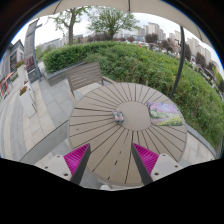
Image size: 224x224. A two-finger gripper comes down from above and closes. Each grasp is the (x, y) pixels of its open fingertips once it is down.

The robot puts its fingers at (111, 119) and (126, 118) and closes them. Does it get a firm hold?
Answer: Yes

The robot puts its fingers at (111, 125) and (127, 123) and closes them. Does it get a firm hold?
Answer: No

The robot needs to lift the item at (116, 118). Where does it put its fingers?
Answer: [[112, 118], [124, 117]]

